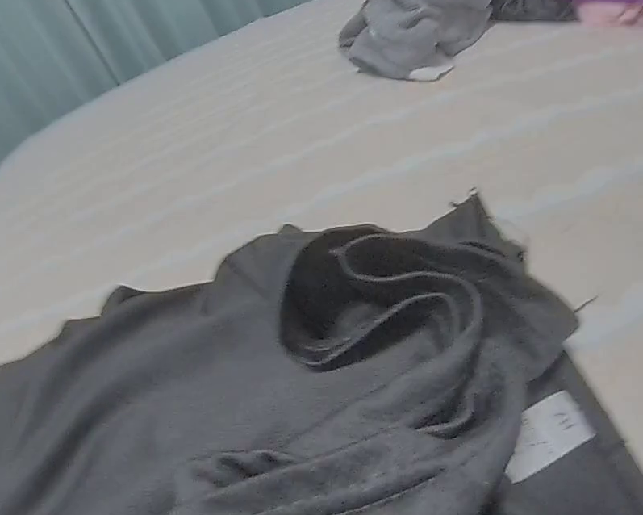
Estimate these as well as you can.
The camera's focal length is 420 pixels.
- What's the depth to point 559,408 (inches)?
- 4.9 inches.
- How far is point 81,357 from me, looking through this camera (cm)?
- 17.2 centimeters.
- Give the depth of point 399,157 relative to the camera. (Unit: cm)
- 27.8 centimeters.
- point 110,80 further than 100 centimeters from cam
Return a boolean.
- True
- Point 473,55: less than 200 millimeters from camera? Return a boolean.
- False
